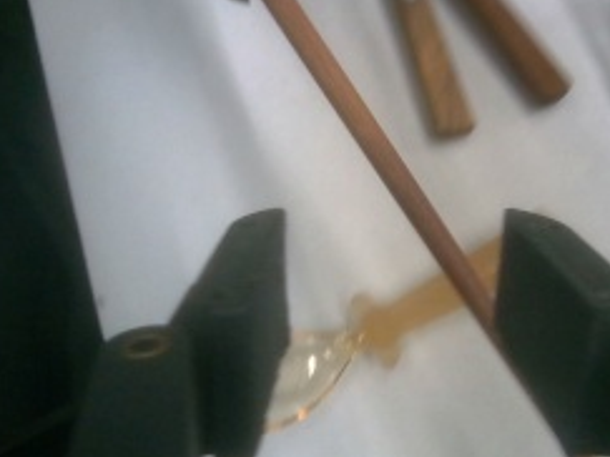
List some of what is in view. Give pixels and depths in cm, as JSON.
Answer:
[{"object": "stick", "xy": [352, 111], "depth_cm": 13.7}, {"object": "amber plastic spoon", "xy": [402, 320], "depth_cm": 19.0}]

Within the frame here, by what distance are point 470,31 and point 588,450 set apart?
18.9cm

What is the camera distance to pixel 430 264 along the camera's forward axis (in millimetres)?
202

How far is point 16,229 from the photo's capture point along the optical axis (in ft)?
0.792

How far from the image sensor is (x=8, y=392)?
214 millimetres

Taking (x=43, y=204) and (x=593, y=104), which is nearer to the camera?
(x=593, y=104)

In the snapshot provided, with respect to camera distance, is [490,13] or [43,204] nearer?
[490,13]

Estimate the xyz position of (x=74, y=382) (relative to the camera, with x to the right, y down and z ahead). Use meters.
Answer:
(-0.089, 0.060, 0.221)

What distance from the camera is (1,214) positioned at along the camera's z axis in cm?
24.3

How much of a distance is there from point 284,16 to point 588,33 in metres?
0.154

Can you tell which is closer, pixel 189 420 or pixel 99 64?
pixel 189 420

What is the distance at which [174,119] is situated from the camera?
0.213 metres

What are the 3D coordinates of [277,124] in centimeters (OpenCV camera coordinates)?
(-1.0, -4.1, 21.3)

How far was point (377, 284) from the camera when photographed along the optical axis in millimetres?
201

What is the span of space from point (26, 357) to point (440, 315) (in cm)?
15.9

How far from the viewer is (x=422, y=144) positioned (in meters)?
0.211

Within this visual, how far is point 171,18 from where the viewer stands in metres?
0.221

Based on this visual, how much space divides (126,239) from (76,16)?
0.094 m
